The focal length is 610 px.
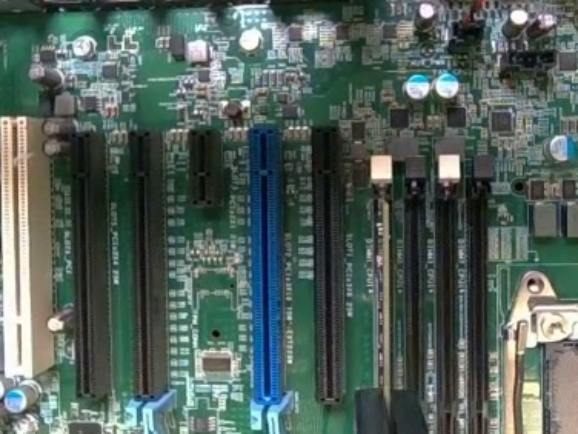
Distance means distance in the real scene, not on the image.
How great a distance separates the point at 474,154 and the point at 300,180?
5.9 cm

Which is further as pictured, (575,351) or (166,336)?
(166,336)

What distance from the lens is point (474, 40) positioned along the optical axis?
0.191 m

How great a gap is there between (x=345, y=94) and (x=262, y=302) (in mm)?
74

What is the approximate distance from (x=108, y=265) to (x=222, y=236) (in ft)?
0.135

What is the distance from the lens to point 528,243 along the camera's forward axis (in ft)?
0.637

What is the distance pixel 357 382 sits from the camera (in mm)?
206

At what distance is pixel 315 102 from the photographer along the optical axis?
0.202 m

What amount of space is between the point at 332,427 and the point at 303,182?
0.083 m

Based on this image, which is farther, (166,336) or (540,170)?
(166,336)

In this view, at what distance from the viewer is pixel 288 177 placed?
206 mm

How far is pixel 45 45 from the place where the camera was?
21.5 centimetres

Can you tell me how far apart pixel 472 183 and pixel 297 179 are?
5.8 cm

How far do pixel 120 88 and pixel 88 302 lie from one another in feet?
0.242

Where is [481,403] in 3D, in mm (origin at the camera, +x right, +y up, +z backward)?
(64, -61, -197)

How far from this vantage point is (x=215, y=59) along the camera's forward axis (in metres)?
0.207

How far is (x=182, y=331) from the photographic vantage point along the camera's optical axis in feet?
0.703

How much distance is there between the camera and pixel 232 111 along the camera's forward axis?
0.671 ft

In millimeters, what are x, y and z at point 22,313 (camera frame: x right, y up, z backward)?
(-87, -31, -207)

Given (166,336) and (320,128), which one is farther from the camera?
(166,336)

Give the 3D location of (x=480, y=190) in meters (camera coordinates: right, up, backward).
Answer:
(0.059, 0.008, -0.183)
